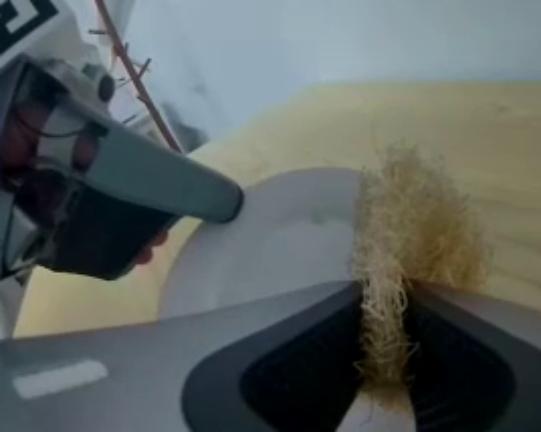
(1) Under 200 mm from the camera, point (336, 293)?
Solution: yes
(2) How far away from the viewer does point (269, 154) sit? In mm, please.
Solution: 399
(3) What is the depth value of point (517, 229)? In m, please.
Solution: 0.140
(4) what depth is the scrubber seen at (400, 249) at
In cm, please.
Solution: 10.2
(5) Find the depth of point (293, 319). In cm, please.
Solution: 8.4
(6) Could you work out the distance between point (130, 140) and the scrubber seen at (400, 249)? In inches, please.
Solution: 5.2
